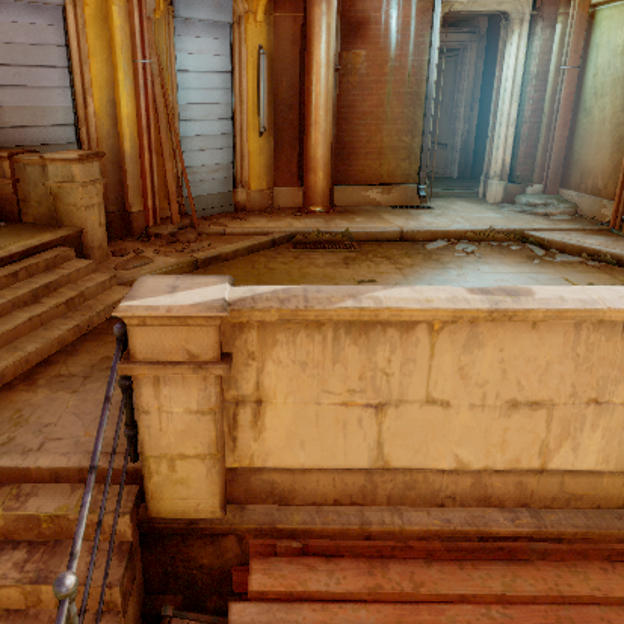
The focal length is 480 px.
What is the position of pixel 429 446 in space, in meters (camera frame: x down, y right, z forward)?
(0.81, 0.71, 3.30)

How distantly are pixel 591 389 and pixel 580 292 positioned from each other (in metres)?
0.60

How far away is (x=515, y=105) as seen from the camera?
31.8 ft

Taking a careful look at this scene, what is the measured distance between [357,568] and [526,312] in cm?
188

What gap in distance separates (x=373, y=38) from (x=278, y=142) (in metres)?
2.61

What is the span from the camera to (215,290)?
9.29 feet

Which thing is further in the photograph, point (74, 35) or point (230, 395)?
point (74, 35)

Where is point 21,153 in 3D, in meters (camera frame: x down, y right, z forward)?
(-2.19, -4.02, 6.02)

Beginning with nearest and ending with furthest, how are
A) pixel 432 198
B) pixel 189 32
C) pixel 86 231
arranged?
1. pixel 86 231
2. pixel 189 32
3. pixel 432 198

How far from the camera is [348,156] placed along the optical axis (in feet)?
31.3

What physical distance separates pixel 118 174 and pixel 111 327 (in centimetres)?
340

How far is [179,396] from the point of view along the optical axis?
9.47 feet

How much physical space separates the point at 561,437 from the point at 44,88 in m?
7.29

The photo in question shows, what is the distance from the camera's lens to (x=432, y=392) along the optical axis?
3.14m

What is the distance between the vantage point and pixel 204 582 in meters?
3.49

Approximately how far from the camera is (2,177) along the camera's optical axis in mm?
6017

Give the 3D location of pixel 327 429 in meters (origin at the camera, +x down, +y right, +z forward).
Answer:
(0.71, 0.07, 3.19)

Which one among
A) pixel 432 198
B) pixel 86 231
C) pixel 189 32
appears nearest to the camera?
pixel 86 231

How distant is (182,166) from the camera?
7.47 metres

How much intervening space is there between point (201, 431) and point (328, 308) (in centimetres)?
108

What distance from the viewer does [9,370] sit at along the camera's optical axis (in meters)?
3.95

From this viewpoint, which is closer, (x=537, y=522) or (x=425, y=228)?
(x=537, y=522)

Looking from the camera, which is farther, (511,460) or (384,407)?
(511,460)
